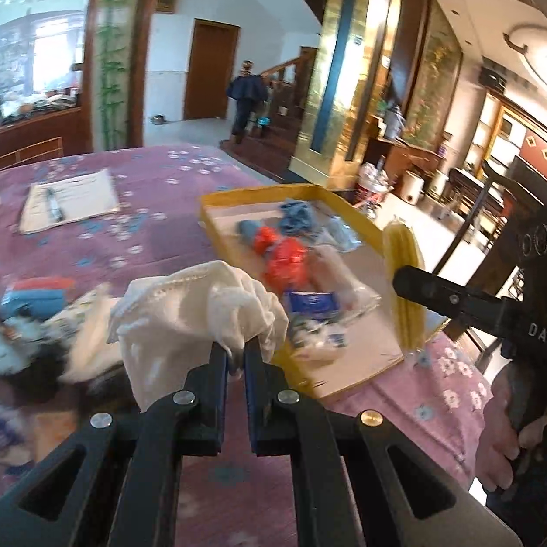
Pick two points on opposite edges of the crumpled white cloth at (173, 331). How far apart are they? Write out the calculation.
Real size: about 7.6 cm
Edge pixels: (121, 353), (269, 292)
Size in the image = sqrt((269 - 121)^2 + (353 - 292)^2) = 160 px
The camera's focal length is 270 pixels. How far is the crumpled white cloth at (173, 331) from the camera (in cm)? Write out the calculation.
Distance from the camera = focal length * real size / size in the image = 270 * 7.6 / 160 = 12.8 cm
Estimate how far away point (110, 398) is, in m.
0.157
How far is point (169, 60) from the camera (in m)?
3.264
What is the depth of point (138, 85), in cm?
96.3
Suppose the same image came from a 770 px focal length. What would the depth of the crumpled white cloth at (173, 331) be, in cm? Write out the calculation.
Distance from the camera = focal length * real size / size in the image = 770 * 7.6 / 160 = 36.6 cm
